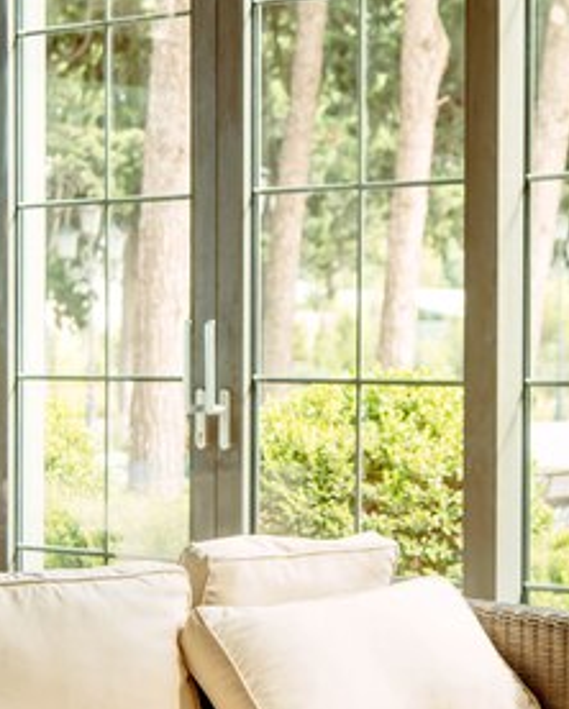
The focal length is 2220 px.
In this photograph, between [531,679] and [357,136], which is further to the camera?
[357,136]

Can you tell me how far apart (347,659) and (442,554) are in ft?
3.65

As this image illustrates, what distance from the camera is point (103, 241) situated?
244 inches

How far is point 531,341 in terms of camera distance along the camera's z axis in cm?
526

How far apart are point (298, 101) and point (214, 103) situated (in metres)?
0.24

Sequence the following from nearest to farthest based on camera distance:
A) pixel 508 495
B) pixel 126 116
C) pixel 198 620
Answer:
pixel 198 620, pixel 508 495, pixel 126 116

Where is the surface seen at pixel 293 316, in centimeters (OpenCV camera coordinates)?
(2, -10, 571)

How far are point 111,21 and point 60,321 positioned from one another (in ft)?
2.79

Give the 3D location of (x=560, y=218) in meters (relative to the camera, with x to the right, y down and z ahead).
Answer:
(0.66, -0.32, 5.29)

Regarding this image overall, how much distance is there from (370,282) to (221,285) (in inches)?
17.1

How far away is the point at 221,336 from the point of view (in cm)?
577

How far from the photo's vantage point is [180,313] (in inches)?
235

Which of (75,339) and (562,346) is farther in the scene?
(75,339)

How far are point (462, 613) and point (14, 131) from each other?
2.39 m

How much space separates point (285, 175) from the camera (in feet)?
18.8

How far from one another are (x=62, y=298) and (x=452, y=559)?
1537mm

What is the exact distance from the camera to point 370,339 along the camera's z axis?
556 cm

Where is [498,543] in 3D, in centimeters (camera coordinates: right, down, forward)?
(50, 44, 515)

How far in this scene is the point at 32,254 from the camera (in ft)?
21.0

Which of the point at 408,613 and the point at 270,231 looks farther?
the point at 270,231

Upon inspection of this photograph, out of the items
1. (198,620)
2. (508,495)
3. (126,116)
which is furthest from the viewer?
(126,116)

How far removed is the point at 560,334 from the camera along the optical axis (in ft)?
17.3

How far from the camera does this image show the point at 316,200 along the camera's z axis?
5669mm
